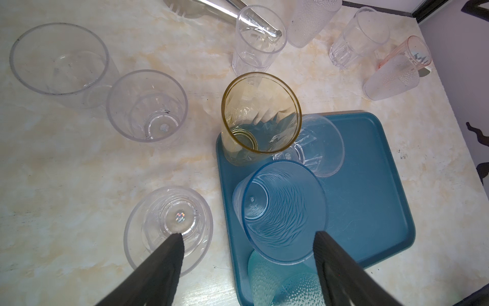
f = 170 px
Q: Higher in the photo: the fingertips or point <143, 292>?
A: the fingertips
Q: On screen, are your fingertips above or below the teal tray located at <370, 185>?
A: below
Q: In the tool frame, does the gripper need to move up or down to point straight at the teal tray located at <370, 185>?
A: down
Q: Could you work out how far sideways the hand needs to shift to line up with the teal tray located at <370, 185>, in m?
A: 0.256 m right
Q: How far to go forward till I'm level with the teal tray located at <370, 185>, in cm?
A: 21.8 cm
